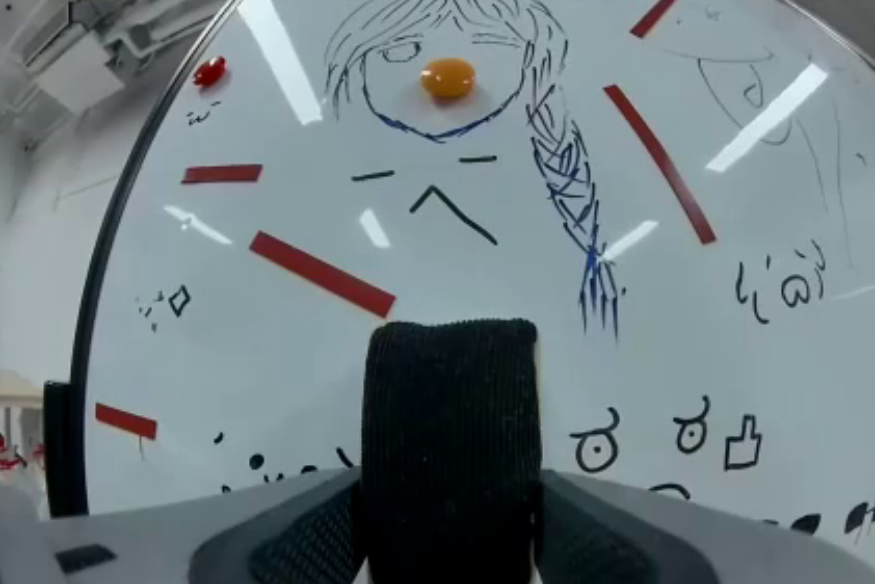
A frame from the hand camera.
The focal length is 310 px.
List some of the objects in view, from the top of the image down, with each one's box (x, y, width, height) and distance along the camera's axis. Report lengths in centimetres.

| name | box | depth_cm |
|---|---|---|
| red magnet | [193, 56, 34, 33] | 16.2 |
| orange magnet | [420, 58, 56, 42] | 14.2 |
| red magnetic strip | [605, 85, 112, 160] | 13.2 |
| red magnetic strip | [181, 164, 81, 21] | 14.8 |
| red magnetic strip | [249, 233, 146, 85] | 13.7 |

